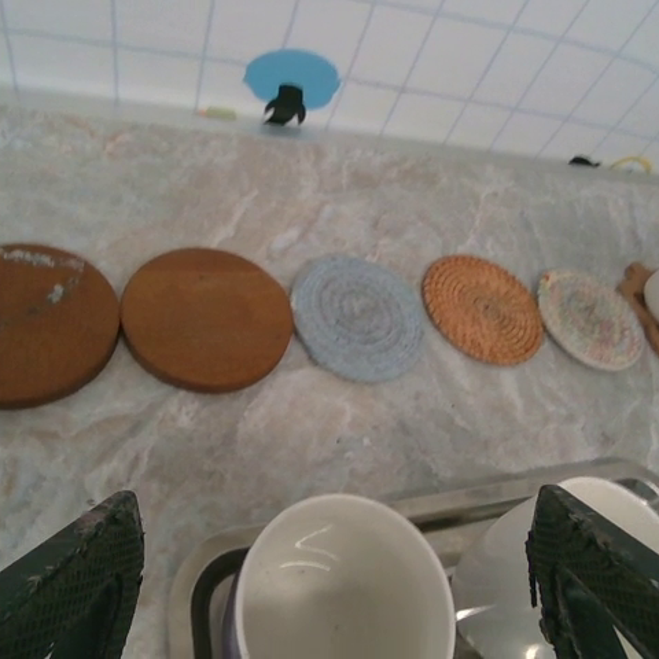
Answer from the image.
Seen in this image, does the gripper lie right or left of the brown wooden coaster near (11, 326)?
right
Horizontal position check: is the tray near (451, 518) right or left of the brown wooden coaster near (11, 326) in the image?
right
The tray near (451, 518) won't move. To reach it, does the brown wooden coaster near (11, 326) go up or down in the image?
down
